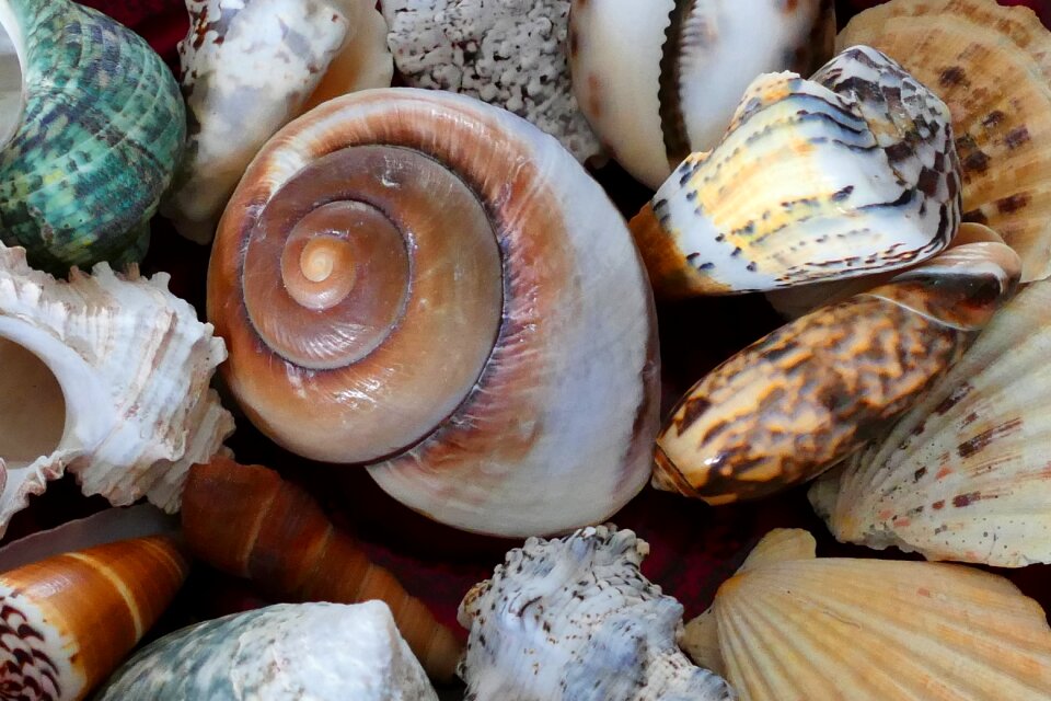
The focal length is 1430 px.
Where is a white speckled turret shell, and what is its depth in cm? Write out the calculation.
Position in the image: (809, 185)
Opposite edges: (645, 257), (947, 126)
Apparent span = √((947 - 645)² + (257 - 126)²) = 329 px
Actual span ≈ 3.5 cm
Distance from the camera = focal length × actual span / apparent span = 1430 × 3.5 / 329 = 15.2 cm
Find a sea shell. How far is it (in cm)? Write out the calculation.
Position in the image: (441, 311)
Opposite edges: (261, 153), (642, 485)
Apparent span = √((642 - 261)² + (485 - 153)²) = 505 px
Actual span ≈ 5.4 cm
Distance from the camera = focal length × actual span / apparent span = 1430 × 5.4 / 505 = 15.3 cm
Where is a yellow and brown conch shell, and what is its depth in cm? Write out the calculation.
Position in the image: (831, 379)
Opposite edges: (654, 484), (1018, 261)
Apparent span = √((1018 - 654)² + (484 - 261)²) = 427 px
Actual span ≈ 4.6 cm
Distance from the camera = focal length × actual span / apparent span = 1430 × 4.6 / 427 = 15.4 cm
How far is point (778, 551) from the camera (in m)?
0.17
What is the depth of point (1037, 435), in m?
0.16
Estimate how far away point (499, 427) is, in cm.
15.5
